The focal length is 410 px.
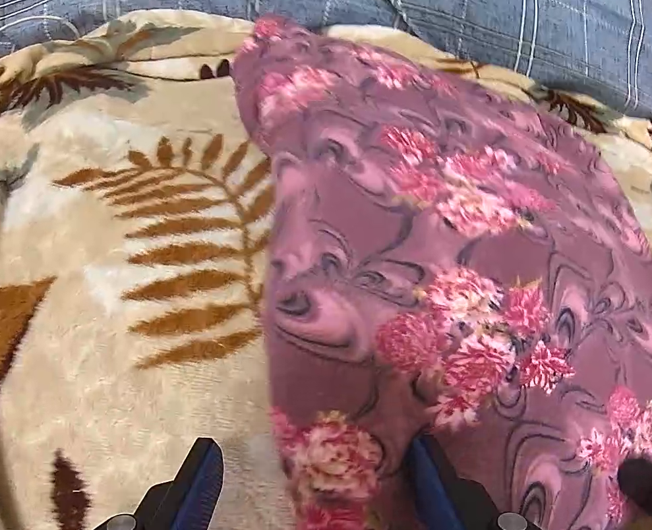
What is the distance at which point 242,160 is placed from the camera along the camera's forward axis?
0.815 feet

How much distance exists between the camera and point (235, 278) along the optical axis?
7.59 inches

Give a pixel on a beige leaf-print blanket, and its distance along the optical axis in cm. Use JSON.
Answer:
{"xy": [43, 298], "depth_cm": 17.2}

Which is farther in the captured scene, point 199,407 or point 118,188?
point 118,188

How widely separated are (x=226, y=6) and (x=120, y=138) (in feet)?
0.768

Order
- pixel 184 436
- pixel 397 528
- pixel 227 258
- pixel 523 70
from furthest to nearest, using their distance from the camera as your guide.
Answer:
pixel 523 70, pixel 227 258, pixel 184 436, pixel 397 528

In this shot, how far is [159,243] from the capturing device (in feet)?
0.657

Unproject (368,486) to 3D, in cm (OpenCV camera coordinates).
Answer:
(1.3, 6.4, 10.5)

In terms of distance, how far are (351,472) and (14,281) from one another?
200 mm

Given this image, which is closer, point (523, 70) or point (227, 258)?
point (227, 258)

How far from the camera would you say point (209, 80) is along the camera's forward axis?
0.329 m

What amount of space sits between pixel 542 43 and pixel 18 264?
0.581 metres

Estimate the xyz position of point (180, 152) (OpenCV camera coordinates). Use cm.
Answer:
(-9.3, -7.7, 24.9)

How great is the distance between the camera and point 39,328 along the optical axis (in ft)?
0.534

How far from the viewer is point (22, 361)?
152mm

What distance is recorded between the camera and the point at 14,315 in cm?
16.4

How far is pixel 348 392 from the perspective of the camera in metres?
0.118

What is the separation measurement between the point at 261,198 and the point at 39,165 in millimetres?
169
